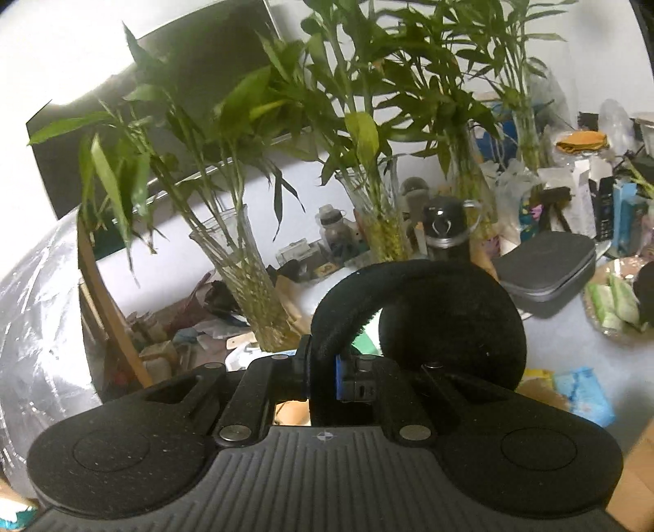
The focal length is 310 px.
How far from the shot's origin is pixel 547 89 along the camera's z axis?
843mm

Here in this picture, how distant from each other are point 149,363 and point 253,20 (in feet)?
3.565

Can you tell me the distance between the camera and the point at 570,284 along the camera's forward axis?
0.375 meters

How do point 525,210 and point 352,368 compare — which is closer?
point 352,368

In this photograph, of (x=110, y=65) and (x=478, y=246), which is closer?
(x=478, y=246)

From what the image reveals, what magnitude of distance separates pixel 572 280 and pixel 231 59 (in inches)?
41.12

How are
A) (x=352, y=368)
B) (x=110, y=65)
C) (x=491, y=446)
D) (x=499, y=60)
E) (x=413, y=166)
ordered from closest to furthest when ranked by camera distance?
(x=491, y=446)
(x=352, y=368)
(x=499, y=60)
(x=110, y=65)
(x=413, y=166)

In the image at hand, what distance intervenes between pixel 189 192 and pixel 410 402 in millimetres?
431

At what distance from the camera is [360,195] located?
0.481 meters

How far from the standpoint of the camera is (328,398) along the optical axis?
10.6 cm

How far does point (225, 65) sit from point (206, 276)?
0.701 meters

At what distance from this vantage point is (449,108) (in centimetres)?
44.8

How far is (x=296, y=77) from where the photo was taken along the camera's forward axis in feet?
1.277

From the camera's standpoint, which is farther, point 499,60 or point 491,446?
point 499,60

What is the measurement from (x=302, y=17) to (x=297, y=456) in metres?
1.131

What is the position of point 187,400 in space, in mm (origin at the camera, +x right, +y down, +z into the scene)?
(-37, 34, 69)

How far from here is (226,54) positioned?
28.92 inches

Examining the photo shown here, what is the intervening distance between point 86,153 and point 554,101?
1.541m

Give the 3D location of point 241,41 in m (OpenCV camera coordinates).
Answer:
(-0.262, -0.727, 0.722)

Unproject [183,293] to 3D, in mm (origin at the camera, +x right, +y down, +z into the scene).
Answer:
(-515, 77, 1016)

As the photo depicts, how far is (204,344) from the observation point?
28.42 inches

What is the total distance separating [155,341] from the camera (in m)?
0.881

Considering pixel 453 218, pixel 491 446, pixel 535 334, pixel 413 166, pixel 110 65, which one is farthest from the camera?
pixel 413 166
